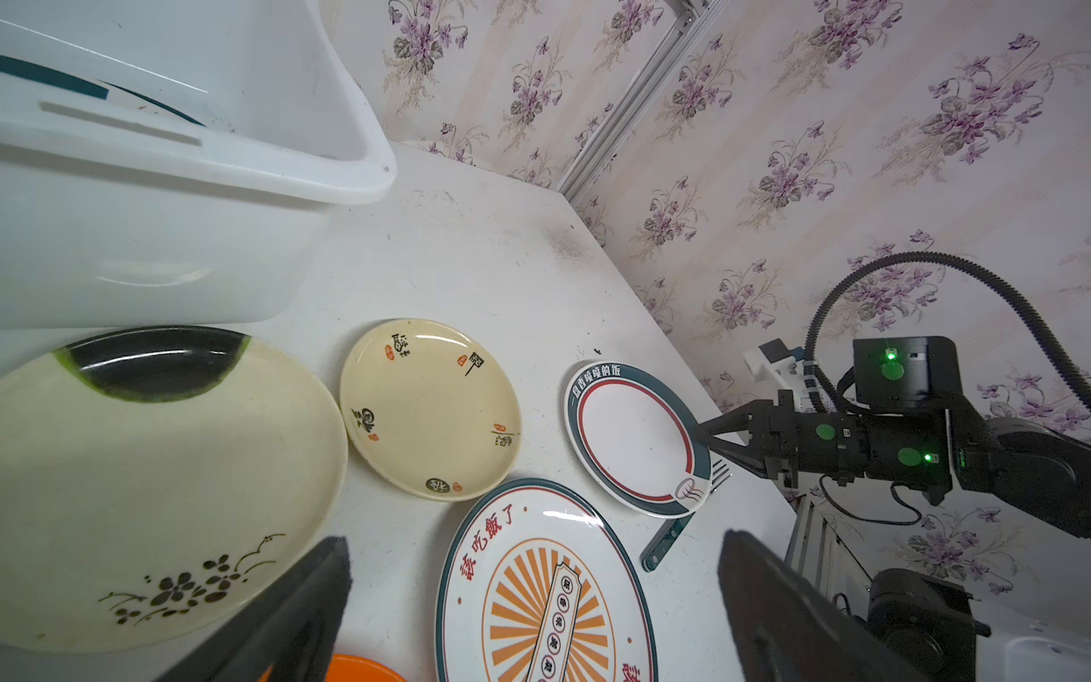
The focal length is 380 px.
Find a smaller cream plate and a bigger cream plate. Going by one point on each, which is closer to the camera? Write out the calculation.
Smaller cream plate: at (429, 406), depth ≈ 31.5 cm
Bigger cream plate: at (176, 448), depth ≈ 20.3 cm
Depths: 20.3 < 31.5
Closer to the camera: bigger cream plate
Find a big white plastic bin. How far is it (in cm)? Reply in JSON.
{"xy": [165, 219], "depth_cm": 17.3}
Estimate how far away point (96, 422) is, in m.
0.190
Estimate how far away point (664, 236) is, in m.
0.789
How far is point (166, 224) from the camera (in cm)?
17.5
